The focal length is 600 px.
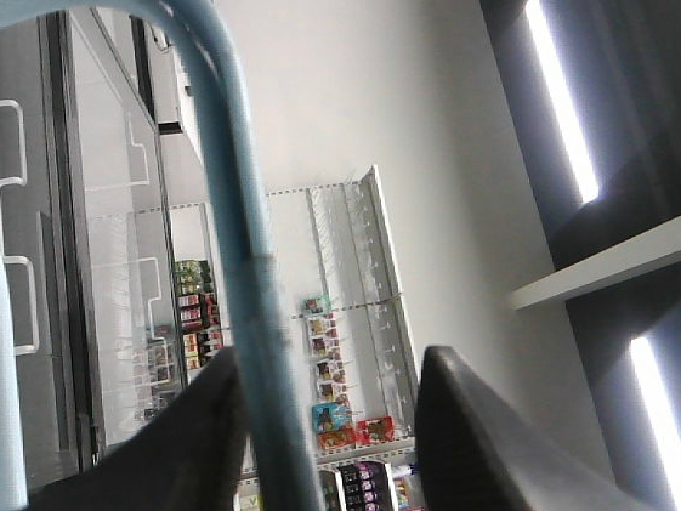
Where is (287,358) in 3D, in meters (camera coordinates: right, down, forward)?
(-0.008, 0.016, 0.096)

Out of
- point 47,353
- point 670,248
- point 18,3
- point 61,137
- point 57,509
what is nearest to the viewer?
point 57,509

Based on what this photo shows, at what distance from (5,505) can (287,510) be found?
174 mm

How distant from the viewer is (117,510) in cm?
6.7

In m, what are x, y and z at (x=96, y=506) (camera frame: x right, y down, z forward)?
(-0.027, 0.028, 0.068)

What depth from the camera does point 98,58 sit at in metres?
1.191

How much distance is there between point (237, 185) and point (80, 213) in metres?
0.887

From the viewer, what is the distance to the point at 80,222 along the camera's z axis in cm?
90.0

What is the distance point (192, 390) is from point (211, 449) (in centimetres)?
1.3

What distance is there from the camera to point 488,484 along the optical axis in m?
0.077

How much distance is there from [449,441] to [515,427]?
0.48 inches

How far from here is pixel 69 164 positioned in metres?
0.893

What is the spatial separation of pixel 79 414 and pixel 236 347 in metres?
0.771

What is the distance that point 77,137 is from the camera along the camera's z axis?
944 millimetres

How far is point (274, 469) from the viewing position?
9.1 cm

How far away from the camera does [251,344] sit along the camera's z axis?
95mm

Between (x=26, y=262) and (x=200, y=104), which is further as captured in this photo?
(x=26, y=262)

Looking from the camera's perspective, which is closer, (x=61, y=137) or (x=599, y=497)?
(x=599, y=497)

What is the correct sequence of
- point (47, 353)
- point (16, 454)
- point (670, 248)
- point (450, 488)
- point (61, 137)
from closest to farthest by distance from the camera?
point (450, 488) < point (16, 454) < point (47, 353) < point (61, 137) < point (670, 248)

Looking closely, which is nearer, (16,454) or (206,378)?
(206,378)

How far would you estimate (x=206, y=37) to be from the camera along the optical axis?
108mm

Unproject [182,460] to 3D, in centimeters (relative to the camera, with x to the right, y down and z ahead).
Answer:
(-2.0, 2.6, 7.8)

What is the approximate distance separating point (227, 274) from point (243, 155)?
0.021m
